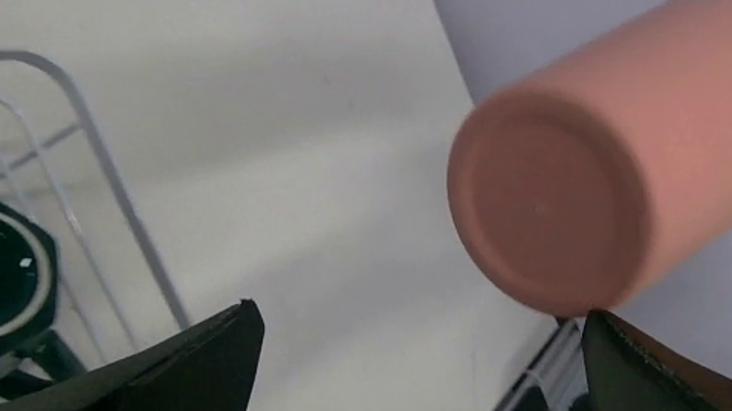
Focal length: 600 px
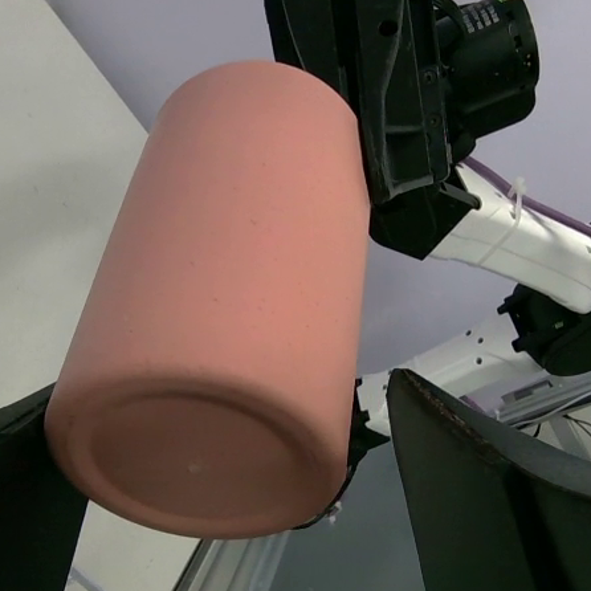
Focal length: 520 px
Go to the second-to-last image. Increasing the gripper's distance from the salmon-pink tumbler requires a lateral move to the left.
